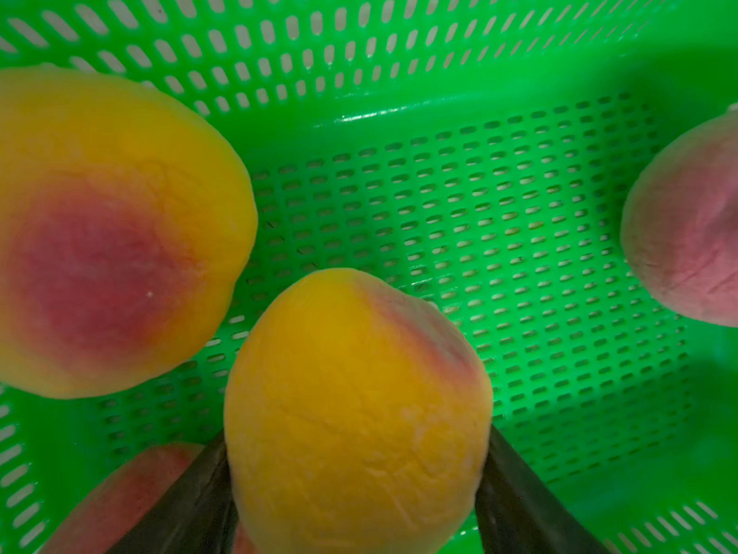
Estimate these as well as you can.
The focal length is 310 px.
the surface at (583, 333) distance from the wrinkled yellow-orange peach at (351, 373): 14cm.
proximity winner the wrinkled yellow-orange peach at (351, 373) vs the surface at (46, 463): The wrinkled yellow-orange peach at (351, 373).
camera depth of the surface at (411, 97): 13cm.
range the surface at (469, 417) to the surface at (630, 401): 14cm.
